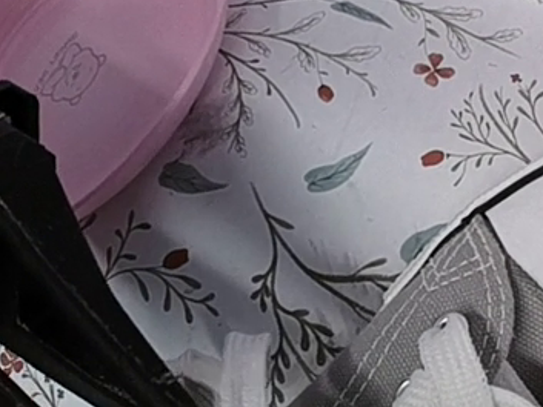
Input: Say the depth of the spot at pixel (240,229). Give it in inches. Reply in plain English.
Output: The distance from the camera to the spot at pixel (240,229) is 7.4 inches.
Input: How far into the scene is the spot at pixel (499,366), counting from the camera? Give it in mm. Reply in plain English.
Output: Measured from the camera, the spot at pixel (499,366) is 98 millimeters away.
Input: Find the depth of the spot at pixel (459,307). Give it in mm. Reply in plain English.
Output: In camera coordinates, the spot at pixel (459,307) has a depth of 110 millimeters.
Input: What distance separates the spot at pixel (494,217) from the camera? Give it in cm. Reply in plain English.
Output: Seen from the camera, the spot at pixel (494,217) lies at a depth of 12.1 centimeters.
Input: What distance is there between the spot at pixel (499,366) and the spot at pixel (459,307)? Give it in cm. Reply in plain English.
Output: The direct distance between the spot at pixel (499,366) and the spot at pixel (459,307) works out to 1.7 centimeters.
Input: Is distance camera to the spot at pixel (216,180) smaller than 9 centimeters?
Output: no
